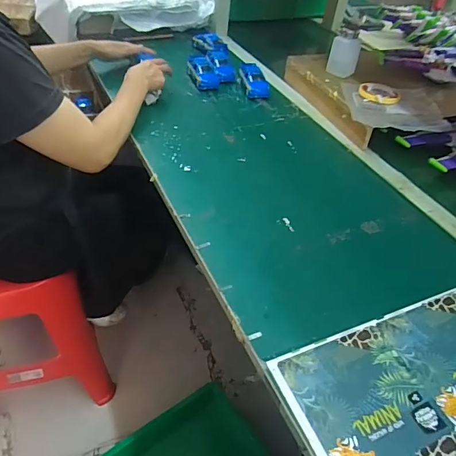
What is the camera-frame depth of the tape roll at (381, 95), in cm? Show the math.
Edge pixels: (358, 90), (400, 98)
Real size parallel to the image plane: about 9.4 cm
Size in pixels = sqrt((400 - 358)^2 + (98 - 90)^2) = 43 px
Focal length: about 410 px
Distance = focal length * real size / size in pixels = 410 * 9.4 / 43 = 89.6 cm
